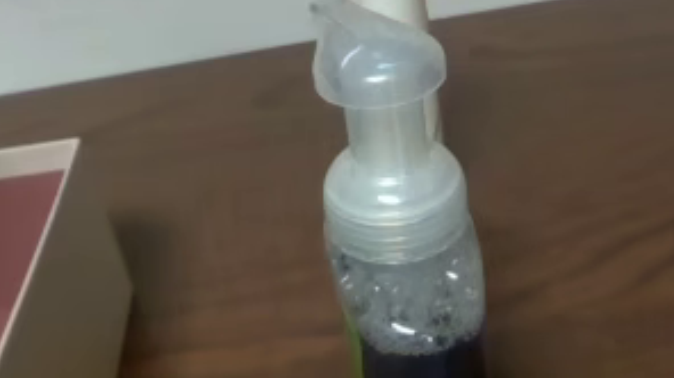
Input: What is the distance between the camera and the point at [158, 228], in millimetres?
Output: approx. 424 millimetres
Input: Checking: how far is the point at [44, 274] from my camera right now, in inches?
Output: approx. 10.4 inches
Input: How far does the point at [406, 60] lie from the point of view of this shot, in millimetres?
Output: approx. 182 millimetres
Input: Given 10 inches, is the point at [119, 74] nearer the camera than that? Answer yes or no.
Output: no
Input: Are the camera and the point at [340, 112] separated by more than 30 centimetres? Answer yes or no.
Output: yes
